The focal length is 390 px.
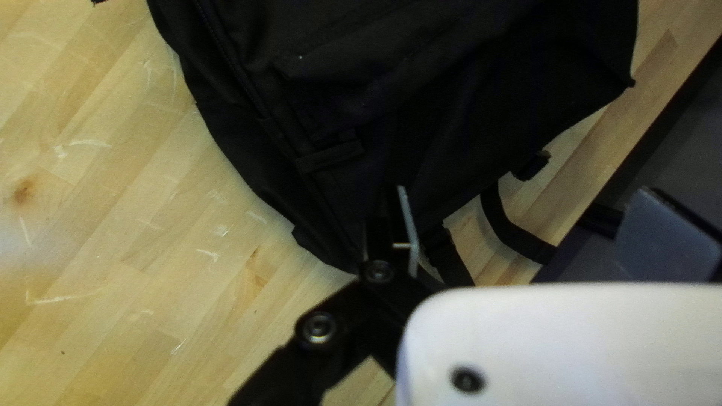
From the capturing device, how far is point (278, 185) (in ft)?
1.008

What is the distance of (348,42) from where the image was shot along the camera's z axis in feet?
0.726

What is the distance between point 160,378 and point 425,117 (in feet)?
1.044

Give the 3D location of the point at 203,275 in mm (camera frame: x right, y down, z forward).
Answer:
(-128, 68, 339)

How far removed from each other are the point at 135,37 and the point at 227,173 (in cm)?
11.5

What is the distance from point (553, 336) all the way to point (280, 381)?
0.192ft

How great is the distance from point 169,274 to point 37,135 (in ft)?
0.452

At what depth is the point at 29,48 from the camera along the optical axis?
0.854ft

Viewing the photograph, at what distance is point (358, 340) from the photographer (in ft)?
0.355

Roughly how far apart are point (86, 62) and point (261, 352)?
11.03 inches

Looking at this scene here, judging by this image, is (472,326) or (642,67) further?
(642,67)

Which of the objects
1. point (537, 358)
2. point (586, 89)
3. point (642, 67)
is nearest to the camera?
point (537, 358)

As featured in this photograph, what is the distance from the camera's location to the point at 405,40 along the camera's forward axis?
223 mm

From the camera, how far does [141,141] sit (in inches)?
11.68

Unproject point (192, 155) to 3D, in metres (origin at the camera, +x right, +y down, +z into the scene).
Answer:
(-0.127, -0.033, 0.312)

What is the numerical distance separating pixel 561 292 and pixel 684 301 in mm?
24

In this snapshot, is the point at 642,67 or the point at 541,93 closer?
the point at 541,93

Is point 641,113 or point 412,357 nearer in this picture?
point 412,357

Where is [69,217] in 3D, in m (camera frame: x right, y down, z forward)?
(-0.211, 0.015, 0.293)

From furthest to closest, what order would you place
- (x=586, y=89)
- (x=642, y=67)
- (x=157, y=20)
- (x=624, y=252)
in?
(x=642, y=67) → (x=586, y=89) → (x=157, y=20) → (x=624, y=252)

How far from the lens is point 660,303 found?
8.4 centimetres

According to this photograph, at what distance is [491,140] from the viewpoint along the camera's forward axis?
0.300m

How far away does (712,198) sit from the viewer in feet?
1.740
